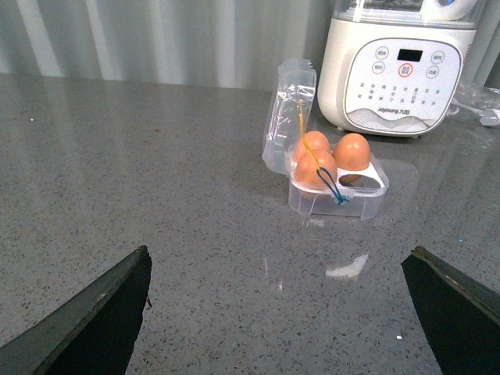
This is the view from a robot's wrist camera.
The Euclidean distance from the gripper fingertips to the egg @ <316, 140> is 25.8 cm.
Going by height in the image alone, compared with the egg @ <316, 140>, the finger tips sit lower.
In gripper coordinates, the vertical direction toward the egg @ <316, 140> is down.
